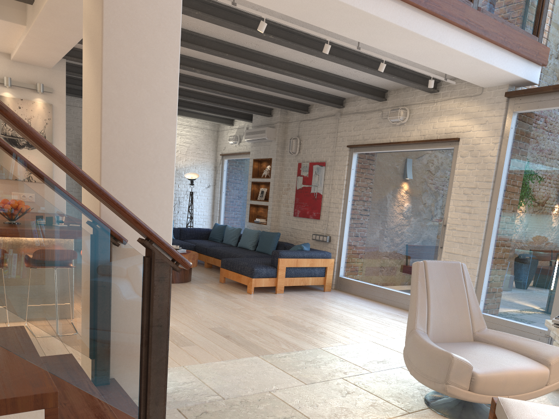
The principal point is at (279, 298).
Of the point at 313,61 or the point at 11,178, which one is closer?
the point at 11,178

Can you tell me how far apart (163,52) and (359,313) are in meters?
4.21

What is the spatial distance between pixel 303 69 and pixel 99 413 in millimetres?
5278

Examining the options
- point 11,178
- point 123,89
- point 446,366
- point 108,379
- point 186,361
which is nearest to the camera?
point 11,178

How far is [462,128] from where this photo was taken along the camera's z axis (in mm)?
5858

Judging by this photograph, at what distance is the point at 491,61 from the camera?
4.74 m

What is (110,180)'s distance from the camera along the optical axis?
9.00ft

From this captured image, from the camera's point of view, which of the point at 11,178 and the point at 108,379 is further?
the point at 108,379

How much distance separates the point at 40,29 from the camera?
4504mm

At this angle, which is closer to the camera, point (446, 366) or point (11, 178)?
point (11, 178)

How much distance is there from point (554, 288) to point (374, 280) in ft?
8.68

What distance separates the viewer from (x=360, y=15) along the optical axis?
3.83m

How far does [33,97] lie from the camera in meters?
6.00

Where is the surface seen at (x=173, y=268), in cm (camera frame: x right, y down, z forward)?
(-46, -13, 205)

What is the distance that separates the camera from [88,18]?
2768 mm

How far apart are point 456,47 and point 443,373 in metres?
3.24

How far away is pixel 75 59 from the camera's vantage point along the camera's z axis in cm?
610

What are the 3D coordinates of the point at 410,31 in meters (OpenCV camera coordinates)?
(1.12, -2.29, 4.08)

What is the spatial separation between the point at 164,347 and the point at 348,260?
5966mm

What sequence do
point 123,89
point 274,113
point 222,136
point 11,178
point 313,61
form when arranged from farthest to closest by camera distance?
point 222,136 > point 274,113 > point 313,61 > point 123,89 > point 11,178

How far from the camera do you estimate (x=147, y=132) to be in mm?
2802

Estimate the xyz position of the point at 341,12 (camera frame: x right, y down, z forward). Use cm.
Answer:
(50, -229, 380)

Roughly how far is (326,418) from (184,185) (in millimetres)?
8805
